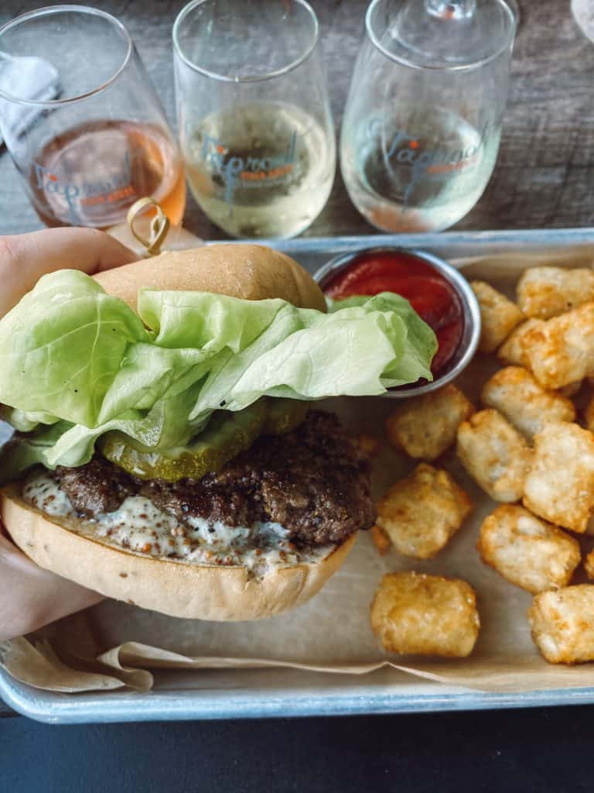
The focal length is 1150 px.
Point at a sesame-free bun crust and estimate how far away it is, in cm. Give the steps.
Location: (218, 275)
Opposite edges: (97, 273), (315, 282)
Apparent size = √((315 − 97)² + (282 − 273)²) = 218 px
Real size ≈ 7.1 cm
Distance from the camera = focal length × real size ÷ apparent size = 1150 × 7.1 ÷ 218 = 37.5 cm
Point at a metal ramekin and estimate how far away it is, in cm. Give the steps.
Location: (465, 305)
Opposite edges: (363, 248), (470, 359)
Apparent size = √((470 − 363)² + (359 − 248)²) = 154 px
Real size ≈ 6.1 cm
Distance from the camera = focal length × real size ÷ apparent size = 1150 × 6.1 ÷ 154 = 45.6 cm
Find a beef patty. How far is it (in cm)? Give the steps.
Location: (253, 485)
Opposite edges: (63, 489), (369, 482)
Apparent size = √((369 − 63)² + (489 − 482)²) = 306 px
Real size ≈ 9.9 cm
Distance from the camera = focal length × real size ÷ apparent size = 1150 × 9.9 ÷ 306 = 37.2 cm
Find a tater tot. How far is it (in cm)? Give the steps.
Location: (425, 616)
Opposite edges: (371, 604), (479, 626)
Apparent size = √((479 − 371)² + (626 − 604)²) = 110 px
Real size ≈ 3.9 cm
Distance from the camera = focal length × real size ÷ apparent size = 1150 × 3.9 ÷ 110 = 40.8 cm
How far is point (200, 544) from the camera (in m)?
0.362
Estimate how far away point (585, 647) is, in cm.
39.5
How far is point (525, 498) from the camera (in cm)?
43.0
